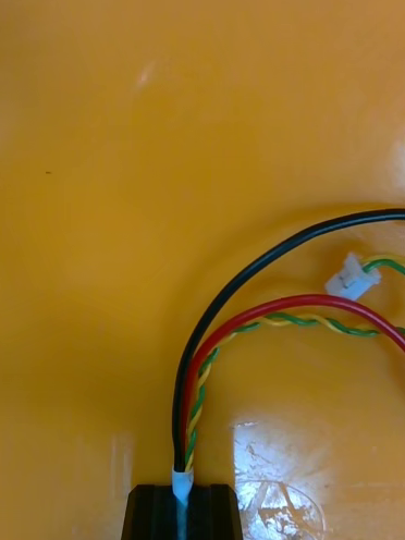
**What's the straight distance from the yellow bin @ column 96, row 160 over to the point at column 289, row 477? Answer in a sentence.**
The straight-line distance between the yellow bin @ column 96, row 160 and the point at column 289, row 477 is 0.078 m.

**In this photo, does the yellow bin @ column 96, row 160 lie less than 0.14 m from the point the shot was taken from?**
Yes.

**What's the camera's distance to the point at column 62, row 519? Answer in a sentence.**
The image puts the point at column 62, row 519 at a depth of 0.099 m.

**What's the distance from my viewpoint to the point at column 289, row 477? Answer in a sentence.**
Relative to the camera, the point at column 289, row 477 sits at a depth of 0.094 m.

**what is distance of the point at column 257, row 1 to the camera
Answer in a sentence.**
The z-distance from the camera to the point at column 257, row 1 is 0.065 m.

